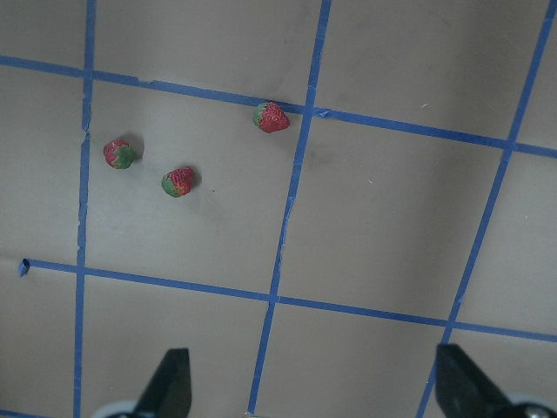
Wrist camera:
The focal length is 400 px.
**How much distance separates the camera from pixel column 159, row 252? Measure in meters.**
0.495

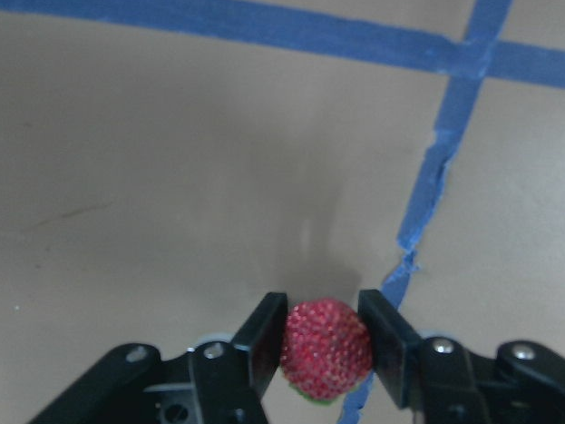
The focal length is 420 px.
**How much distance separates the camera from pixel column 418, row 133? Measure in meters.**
0.123

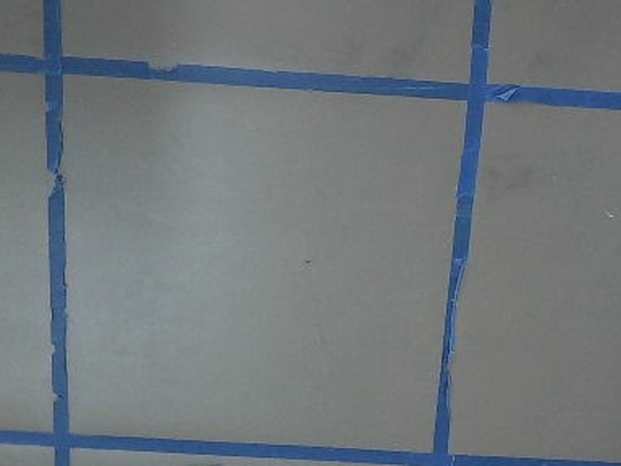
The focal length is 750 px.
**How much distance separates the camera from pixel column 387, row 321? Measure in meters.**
0.462

